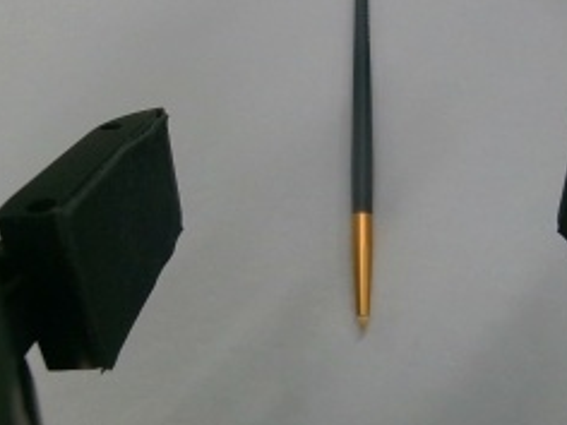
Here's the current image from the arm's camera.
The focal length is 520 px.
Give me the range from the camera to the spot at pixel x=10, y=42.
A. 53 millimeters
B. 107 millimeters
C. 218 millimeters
C. 218 millimeters
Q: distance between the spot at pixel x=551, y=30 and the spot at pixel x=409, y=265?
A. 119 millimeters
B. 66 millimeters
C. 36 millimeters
A. 119 millimeters
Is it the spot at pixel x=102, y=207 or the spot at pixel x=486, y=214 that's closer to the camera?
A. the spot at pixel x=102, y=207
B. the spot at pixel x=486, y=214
A. the spot at pixel x=102, y=207
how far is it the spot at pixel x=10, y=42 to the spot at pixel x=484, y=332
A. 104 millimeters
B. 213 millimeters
B. 213 millimeters
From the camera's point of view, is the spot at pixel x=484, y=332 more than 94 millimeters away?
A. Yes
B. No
A. Yes
